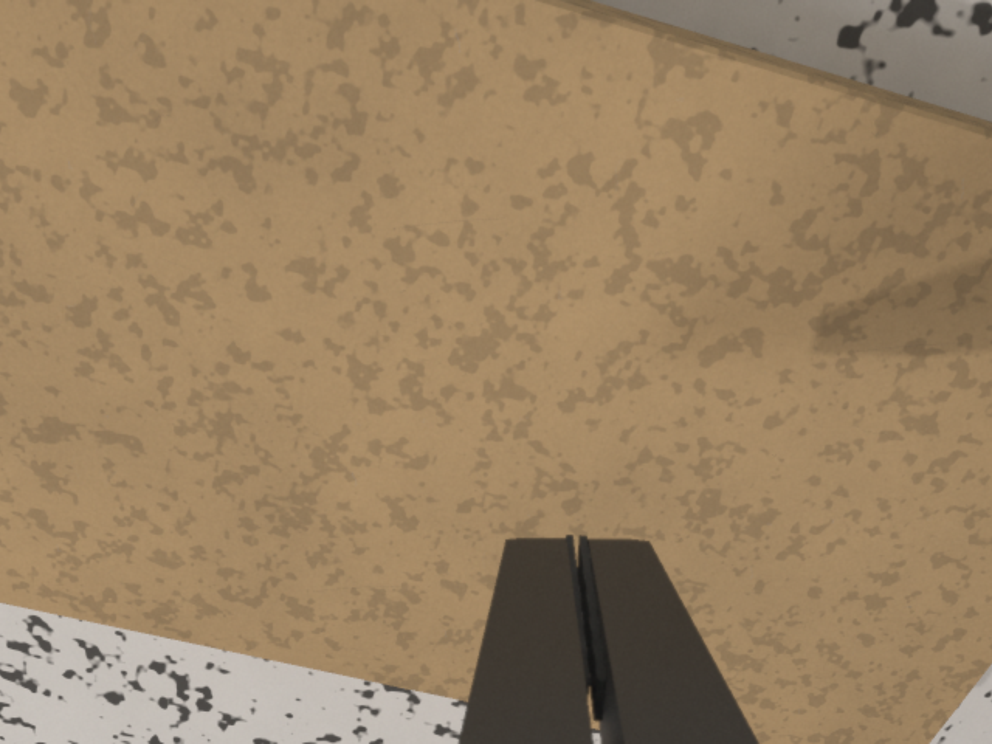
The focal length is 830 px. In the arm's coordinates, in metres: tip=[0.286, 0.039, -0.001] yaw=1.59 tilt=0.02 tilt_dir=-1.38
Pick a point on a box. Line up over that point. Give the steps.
Box: at (524, 340)
Spot straight below the gripper: (560, 395)
Offset right in the image ≈ -0.006 m
Offset up in the image ≈ 0.011 m
Image right, in the arm's axes = (cos(yaw), sin(yaw)) = (cos(1.59), sin(1.59)) = (-0.019, 1.000)
Image up, in the arm's axes = (-sin(yaw), cos(yaw)) = (-1.000, -0.019)
Move = offset right · image right + offset up · image up = -0.006 · (-0.019, 1.000) + 0.011 · (-1.000, -0.019) = (-0.011, -0.006) m
Target = tip + move = (0.286, 0.039) + (-0.011, -0.006) = (0.275, 0.033) m
Distance to move = √((-0.011)² + (-0.006)²) = 0.013 m
Lined up already (within 0.02 m)? 0.013 < 0.02, so yes
